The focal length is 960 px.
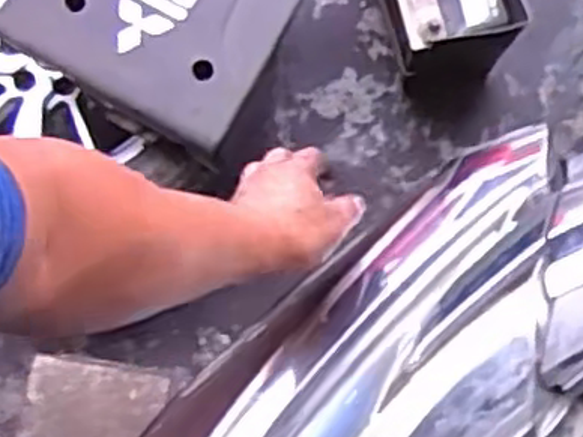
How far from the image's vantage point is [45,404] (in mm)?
1403

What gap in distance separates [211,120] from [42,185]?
1.012 metres

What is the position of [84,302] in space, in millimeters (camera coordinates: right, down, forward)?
(-111, 45, 523)

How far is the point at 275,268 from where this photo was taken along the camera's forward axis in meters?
0.676

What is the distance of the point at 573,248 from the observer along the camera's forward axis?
642 millimetres

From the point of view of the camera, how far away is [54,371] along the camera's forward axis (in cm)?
139.6

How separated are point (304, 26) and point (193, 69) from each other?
453 mm

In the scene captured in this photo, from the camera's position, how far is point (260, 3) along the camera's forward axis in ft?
4.857

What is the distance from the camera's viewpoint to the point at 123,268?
521 mm

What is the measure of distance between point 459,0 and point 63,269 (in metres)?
1.247

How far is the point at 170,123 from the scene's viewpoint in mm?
1470

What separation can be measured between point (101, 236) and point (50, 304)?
0.140 ft

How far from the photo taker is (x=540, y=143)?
88.6 centimetres

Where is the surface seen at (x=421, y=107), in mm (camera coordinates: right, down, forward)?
(241, -207, 1758)

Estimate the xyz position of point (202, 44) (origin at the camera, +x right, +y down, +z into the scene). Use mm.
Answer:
(-137, -268, 1457)

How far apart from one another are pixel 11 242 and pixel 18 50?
1200mm

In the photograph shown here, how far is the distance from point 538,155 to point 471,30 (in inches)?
30.23

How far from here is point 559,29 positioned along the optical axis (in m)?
1.808
